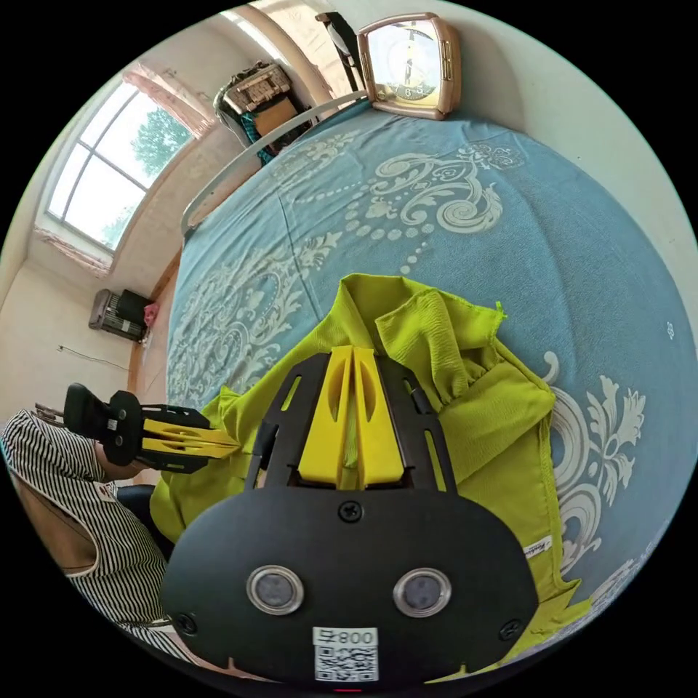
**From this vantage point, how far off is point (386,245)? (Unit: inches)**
Around 10.1 inches

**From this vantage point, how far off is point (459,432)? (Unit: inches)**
Around 6.1 inches

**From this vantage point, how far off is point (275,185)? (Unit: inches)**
Around 18.2 inches

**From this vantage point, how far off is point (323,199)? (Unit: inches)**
Around 13.6 inches

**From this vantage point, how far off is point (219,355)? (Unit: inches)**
Around 13.4 inches

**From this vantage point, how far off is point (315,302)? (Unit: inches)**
Around 10.9 inches

